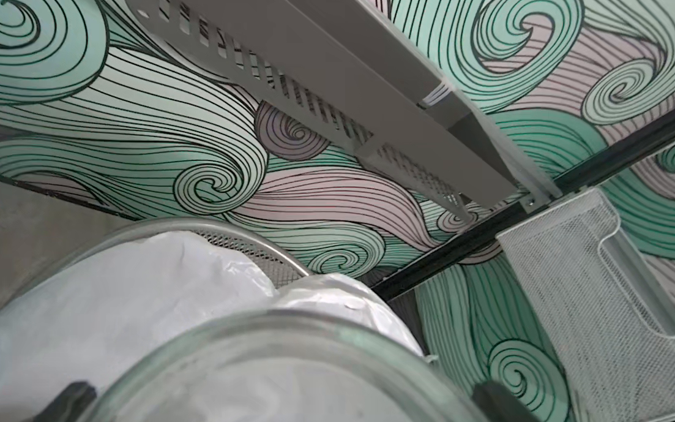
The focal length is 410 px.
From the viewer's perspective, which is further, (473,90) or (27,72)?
(473,90)

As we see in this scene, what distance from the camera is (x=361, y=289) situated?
1.013ft

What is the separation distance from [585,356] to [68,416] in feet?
2.207

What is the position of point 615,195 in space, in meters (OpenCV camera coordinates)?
(0.435, -0.029, 0.726)

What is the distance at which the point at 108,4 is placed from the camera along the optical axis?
339mm

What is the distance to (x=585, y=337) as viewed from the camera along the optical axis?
0.626m

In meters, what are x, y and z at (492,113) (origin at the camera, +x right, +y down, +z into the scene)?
(0.209, -0.128, 0.591)

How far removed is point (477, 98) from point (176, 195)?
0.427 m

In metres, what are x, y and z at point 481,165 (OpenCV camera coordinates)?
(0.127, -0.041, 0.391)

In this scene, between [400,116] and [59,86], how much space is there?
350 millimetres

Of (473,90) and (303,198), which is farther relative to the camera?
(303,198)

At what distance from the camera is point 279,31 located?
0.230m

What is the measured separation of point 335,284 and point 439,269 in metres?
0.610

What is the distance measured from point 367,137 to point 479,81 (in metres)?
0.283

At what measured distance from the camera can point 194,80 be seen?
42.9cm

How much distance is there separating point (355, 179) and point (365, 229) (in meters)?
0.140

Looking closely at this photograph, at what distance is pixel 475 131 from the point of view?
0.506 metres

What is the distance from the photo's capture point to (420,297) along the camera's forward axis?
2.908 ft

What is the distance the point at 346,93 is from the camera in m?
0.279

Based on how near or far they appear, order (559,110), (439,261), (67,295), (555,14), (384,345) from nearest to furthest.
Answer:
(384,345), (67,295), (555,14), (559,110), (439,261)

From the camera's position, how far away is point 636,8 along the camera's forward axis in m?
0.506

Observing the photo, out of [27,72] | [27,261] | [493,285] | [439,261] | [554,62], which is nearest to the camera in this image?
[27,72]
